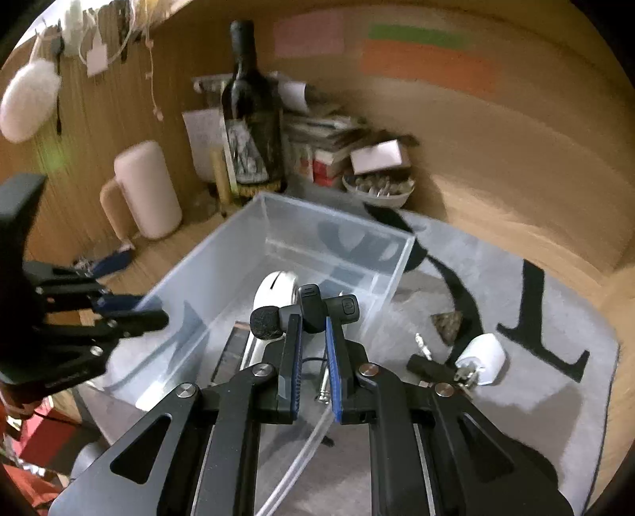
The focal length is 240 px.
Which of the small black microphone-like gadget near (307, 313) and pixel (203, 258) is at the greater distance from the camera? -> pixel (203, 258)
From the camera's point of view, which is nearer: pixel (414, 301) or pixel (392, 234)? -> pixel (392, 234)
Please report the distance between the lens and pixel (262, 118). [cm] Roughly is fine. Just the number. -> 25
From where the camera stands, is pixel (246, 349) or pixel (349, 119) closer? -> pixel (246, 349)
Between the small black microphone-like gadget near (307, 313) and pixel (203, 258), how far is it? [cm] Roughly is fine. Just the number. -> 13
